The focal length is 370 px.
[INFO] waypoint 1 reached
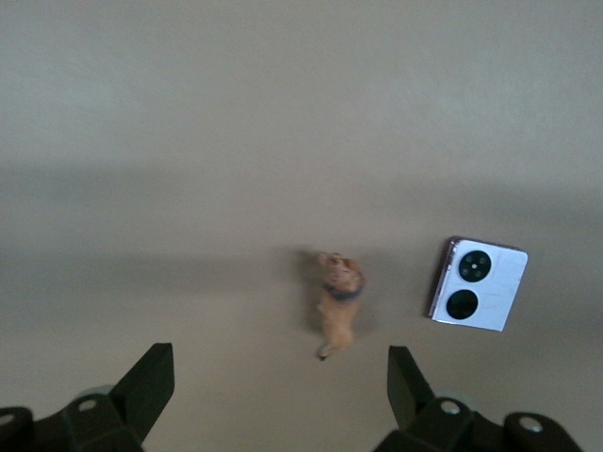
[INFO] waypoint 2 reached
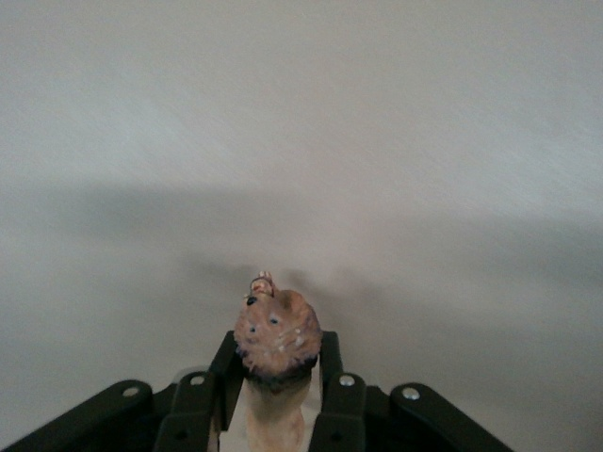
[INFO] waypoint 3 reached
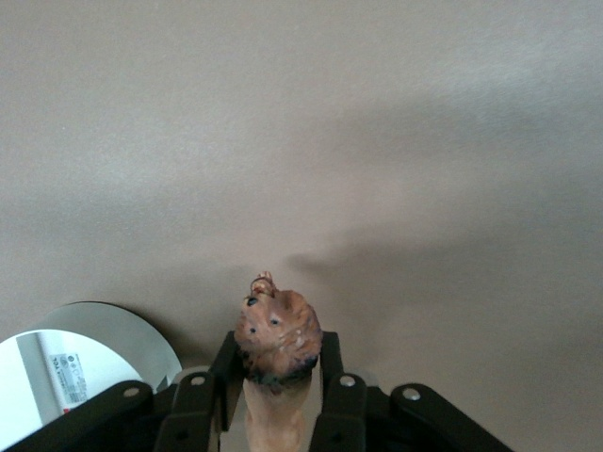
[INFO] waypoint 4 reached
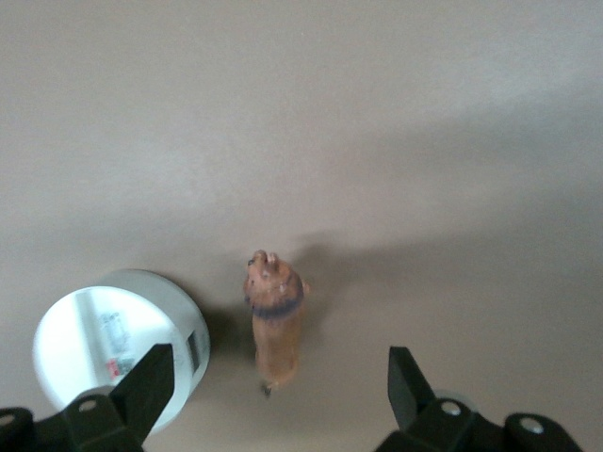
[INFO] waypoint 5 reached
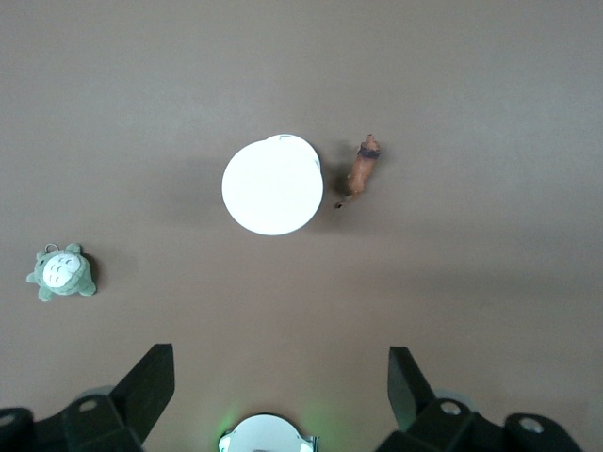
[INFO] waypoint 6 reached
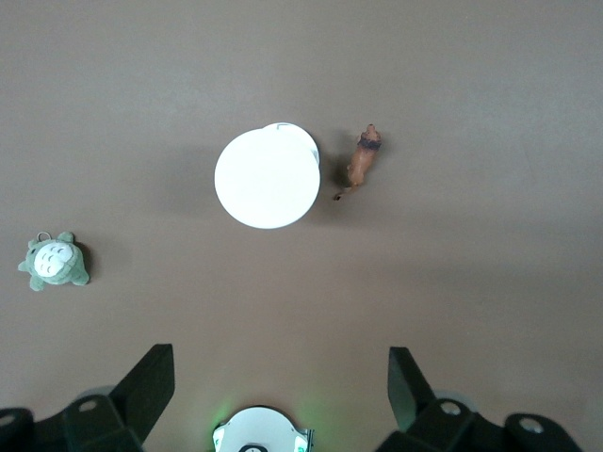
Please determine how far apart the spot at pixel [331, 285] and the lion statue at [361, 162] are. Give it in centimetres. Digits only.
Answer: 23.0
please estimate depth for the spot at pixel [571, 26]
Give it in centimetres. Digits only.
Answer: 55.4
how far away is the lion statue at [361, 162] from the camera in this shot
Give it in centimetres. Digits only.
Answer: 55.6
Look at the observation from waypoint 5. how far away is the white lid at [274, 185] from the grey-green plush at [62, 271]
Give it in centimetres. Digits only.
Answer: 44.4
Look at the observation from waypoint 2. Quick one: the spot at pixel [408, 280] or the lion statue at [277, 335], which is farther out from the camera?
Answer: spot at pixel [408, 280]
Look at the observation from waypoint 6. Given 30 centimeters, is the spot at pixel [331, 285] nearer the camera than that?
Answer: No.
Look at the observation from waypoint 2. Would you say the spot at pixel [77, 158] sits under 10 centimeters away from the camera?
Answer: No.
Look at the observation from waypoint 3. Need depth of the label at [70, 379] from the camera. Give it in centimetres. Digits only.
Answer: 21.3
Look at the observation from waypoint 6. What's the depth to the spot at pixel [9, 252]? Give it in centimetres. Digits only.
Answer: 67.0
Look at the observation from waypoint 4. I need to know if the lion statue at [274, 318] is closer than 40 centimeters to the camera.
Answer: Yes.
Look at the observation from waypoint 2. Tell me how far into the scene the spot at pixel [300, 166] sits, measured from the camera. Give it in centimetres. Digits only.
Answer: 20.3
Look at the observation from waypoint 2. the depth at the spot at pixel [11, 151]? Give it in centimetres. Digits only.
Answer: 22.7
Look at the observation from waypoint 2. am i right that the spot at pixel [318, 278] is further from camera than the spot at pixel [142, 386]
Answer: Yes.
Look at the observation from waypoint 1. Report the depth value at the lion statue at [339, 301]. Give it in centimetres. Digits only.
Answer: 29.5
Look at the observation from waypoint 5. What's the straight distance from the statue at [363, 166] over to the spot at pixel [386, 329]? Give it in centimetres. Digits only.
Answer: 31.1
